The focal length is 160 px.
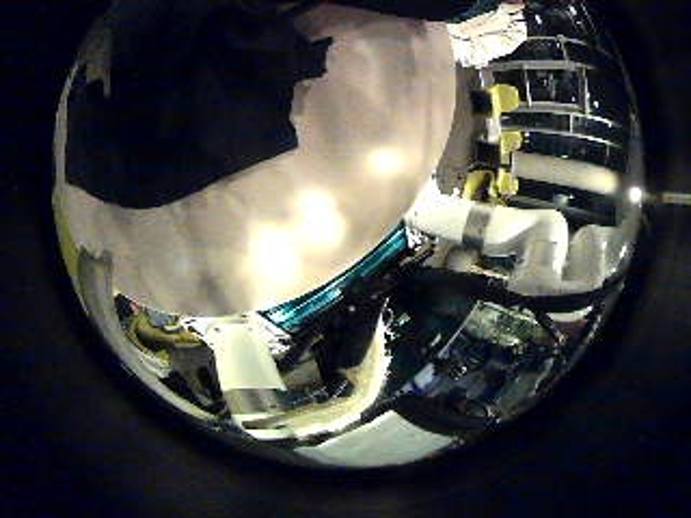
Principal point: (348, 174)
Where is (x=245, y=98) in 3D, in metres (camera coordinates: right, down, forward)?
(-0.078, -0.058, 0.103)

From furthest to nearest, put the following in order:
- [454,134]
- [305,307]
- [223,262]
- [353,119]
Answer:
[454,134] → [305,307] → [353,119] → [223,262]

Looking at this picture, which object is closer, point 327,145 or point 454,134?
point 327,145

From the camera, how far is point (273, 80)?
4.40 inches

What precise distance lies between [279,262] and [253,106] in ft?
0.47

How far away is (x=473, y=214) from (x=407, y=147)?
0.18 metres

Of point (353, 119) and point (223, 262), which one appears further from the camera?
point (353, 119)

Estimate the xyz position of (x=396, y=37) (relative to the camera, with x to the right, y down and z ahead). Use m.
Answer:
(0.071, -0.203, 0.190)

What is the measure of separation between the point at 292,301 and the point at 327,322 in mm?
107

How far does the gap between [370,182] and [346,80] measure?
0.382ft

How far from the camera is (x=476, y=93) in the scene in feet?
6.56

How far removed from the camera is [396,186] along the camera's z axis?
0.22 meters

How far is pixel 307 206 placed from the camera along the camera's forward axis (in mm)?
153

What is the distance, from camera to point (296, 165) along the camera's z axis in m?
0.14

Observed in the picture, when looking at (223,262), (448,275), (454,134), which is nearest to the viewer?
(223,262)

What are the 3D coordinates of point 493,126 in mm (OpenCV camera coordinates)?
(2935, -982, 2508)

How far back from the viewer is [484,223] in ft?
0.72

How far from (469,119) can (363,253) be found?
9.323ft

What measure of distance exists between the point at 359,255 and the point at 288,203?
0.386 feet

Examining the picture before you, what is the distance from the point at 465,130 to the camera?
2023mm

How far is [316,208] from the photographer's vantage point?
0.520ft

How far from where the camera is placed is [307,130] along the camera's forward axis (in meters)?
0.14

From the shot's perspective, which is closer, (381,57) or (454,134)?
(381,57)
